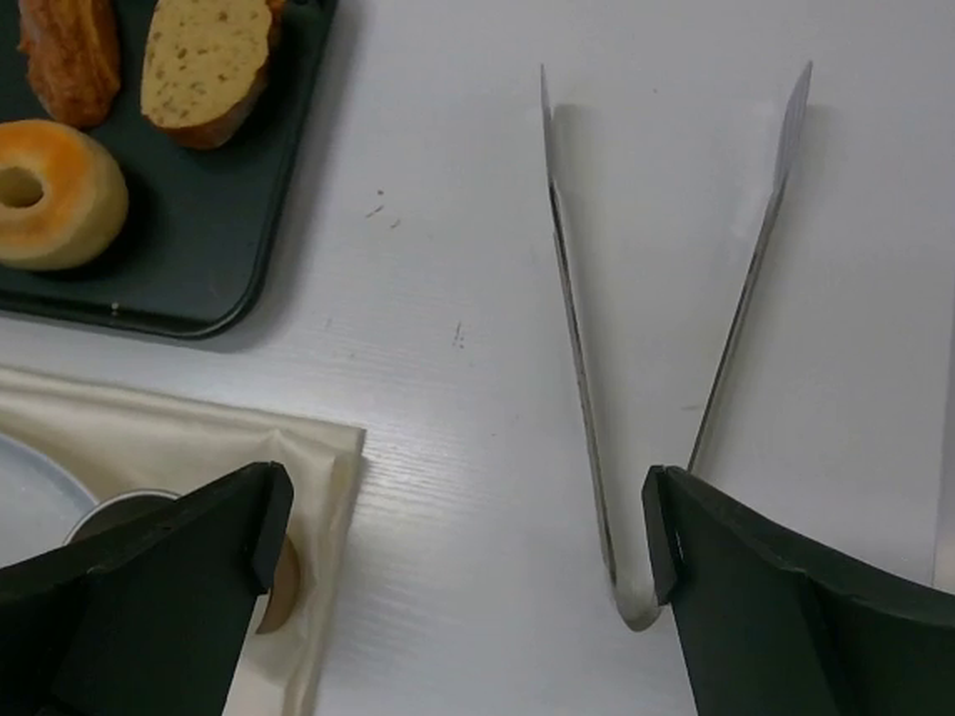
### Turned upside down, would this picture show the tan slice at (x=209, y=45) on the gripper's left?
no

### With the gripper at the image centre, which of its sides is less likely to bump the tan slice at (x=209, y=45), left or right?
right

